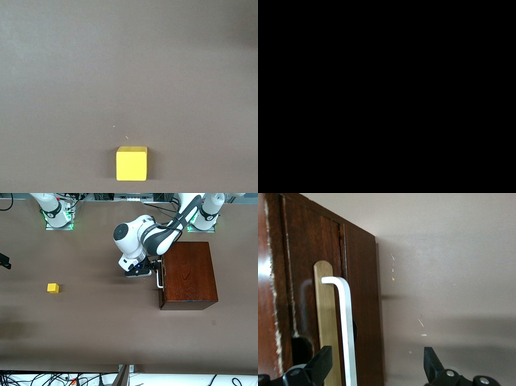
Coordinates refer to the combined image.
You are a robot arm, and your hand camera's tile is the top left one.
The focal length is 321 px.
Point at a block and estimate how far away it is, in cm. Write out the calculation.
Location: (131, 164)
Edges: (131, 146), (131, 180)
Size in the image = 180 - 146 = 34 px
Physical size ~ 5.9 cm
Distance from the camera = focal length * physical size / size in the image = 321 * 5.9 / 34 = 55.7 cm
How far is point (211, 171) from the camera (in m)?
0.579
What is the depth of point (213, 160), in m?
0.576
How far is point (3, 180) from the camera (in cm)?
59.3
